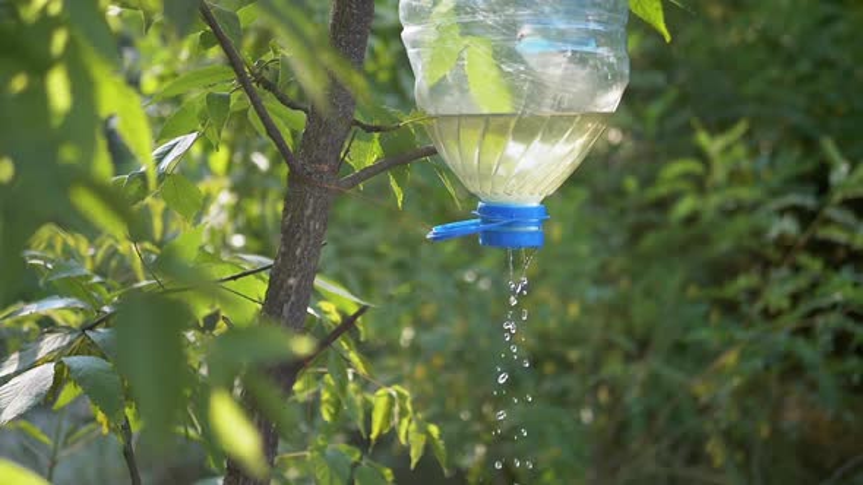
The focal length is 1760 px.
Tell me the actual length of the blue bottle cap.
a) 141 millimetres b) 88 millimetres
b
Find the distance between the blue bottle cap and the camera.
a) 1293 millimetres b) 184 millimetres c) 352 millimetres d) 675 millimetres
a
Let's figure out how wide the green leaf @ (152, 357) is.
a) 15 millimetres b) 29 millimetres
b
What's the z-distance of the green leaf @ (152, 357) from the camera?
a) 452 millimetres b) 751 millimetres
b
